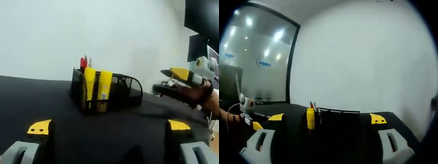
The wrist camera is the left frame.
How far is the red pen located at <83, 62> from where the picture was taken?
~272 mm
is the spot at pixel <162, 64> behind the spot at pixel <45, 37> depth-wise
yes
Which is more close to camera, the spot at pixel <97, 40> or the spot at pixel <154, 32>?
the spot at pixel <97, 40>
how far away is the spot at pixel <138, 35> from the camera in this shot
~866 mm
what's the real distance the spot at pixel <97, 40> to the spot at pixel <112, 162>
~677 mm
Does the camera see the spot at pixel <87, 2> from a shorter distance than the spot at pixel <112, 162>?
no
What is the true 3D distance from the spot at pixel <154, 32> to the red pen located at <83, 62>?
~1115 mm
